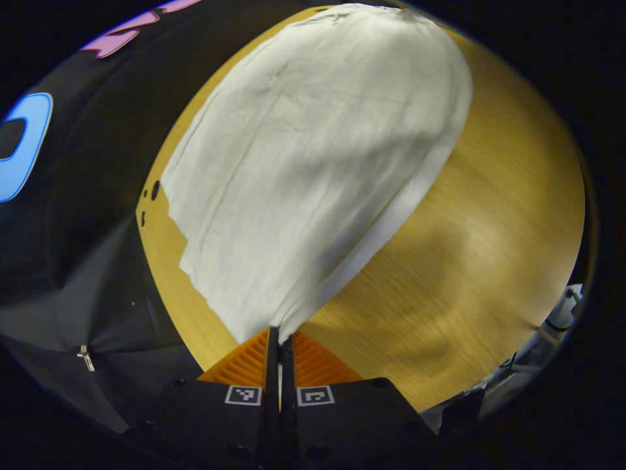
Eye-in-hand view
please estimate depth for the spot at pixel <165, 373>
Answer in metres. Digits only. 0.380
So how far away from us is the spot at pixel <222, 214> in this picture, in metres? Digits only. 0.224
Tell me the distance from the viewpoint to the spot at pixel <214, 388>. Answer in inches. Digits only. 2.2
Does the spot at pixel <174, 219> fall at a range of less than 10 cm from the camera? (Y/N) N
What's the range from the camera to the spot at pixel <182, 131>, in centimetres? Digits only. 35.0
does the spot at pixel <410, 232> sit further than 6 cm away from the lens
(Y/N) Y
